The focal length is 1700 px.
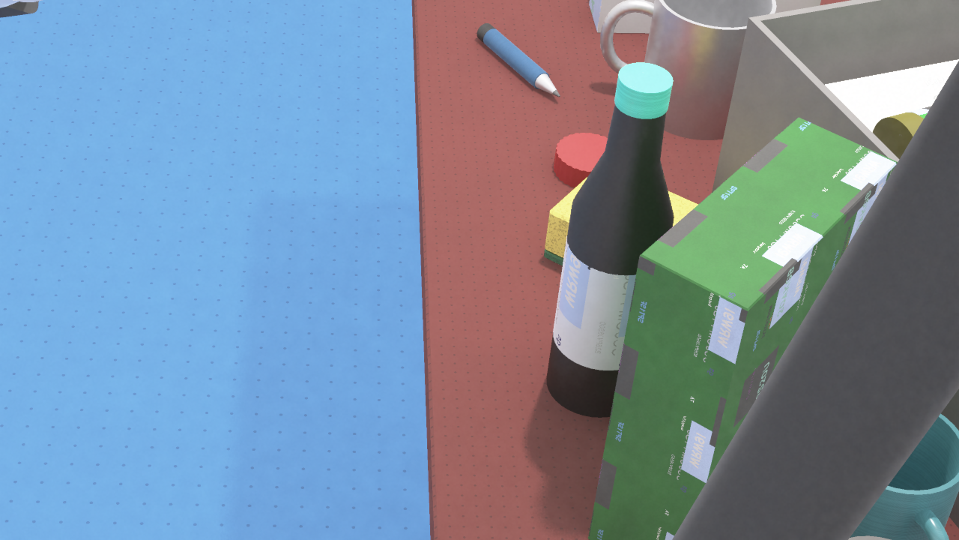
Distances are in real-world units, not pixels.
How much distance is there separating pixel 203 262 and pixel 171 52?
0.571 m

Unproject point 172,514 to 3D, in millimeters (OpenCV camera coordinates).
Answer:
(-385, 306, 2138)

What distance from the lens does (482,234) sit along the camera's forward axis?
1187 mm

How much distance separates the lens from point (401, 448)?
7.411 ft

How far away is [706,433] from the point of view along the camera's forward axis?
87.6cm

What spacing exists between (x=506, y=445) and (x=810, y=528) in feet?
1.459

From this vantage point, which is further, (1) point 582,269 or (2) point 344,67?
(2) point 344,67

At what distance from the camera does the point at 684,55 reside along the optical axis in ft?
4.123

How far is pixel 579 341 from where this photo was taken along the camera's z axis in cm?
102.2

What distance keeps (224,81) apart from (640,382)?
6.882 ft

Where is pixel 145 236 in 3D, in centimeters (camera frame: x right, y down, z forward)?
(-50.0, -5.0, 255.3)

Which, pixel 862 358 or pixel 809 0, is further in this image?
pixel 809 0

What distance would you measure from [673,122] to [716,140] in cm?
3.6

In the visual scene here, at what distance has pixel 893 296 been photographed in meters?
0.521

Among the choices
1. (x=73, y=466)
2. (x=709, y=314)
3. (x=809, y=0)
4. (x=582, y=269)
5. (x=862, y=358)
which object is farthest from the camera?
(x=73, y=466)

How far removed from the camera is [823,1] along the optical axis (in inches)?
58.08

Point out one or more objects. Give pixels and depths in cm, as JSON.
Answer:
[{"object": "box", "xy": [723, 319], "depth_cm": 83.1}, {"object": "bottle", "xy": [610, 244], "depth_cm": 97.0}]

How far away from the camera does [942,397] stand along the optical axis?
549 millimetres
